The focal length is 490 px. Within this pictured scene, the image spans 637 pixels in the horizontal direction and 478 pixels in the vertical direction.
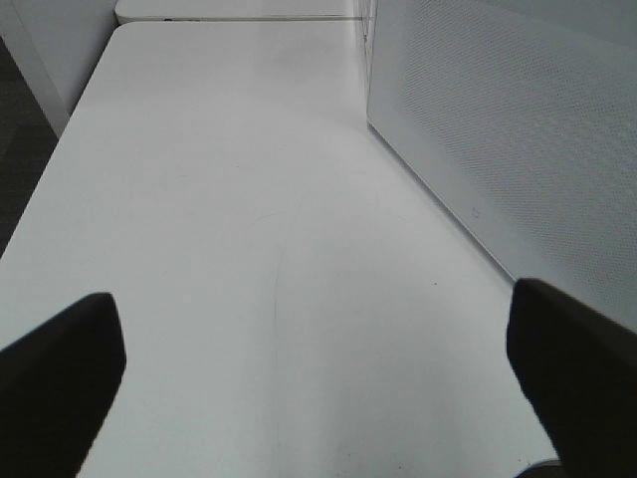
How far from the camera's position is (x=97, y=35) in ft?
2.121

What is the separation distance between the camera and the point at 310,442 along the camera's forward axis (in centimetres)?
34.0

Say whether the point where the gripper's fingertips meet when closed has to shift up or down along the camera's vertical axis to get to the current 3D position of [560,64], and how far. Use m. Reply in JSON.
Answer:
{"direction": "up", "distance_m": 0.122}

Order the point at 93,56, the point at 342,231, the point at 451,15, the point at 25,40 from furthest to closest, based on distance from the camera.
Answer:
the point at 93,56, the point at 25,40, the point at 342,231, the point at 451,15

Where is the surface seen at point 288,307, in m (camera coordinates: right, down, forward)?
(-0.024, 0.074, 0.406)

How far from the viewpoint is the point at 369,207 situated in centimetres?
47.4

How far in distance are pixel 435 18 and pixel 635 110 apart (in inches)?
6.79

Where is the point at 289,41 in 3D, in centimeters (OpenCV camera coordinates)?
(-3.7, -23.5, 66.0)

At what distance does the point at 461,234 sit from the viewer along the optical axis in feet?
1.484

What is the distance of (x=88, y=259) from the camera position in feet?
1.437

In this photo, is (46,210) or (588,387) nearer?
(588,387)

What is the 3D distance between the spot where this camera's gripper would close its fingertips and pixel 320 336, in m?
0.276

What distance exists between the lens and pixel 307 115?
563 mm

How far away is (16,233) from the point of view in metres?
0.458

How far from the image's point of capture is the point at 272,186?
0.493 metres

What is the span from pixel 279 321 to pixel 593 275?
0.751 ft

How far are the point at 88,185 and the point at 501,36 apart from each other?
399 mm

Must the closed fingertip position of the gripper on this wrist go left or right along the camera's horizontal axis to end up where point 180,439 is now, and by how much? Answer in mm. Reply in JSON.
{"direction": "left", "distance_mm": 94}

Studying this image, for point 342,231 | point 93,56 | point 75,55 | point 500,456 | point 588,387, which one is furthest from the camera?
point 93,56

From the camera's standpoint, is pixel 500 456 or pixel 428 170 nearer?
pixel 500 456

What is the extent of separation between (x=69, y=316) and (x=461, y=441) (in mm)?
311

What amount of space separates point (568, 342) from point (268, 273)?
1.125 feet

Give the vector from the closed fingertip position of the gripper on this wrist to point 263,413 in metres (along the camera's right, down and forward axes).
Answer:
(-0.038, 0.108, 0.231)

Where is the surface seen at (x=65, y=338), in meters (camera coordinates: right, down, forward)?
(-0.049, 0.023, 0.096)

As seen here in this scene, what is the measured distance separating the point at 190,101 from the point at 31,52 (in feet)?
0.540

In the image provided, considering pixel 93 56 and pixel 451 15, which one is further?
pixel 93 56

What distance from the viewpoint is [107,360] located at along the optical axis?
4.46 inches
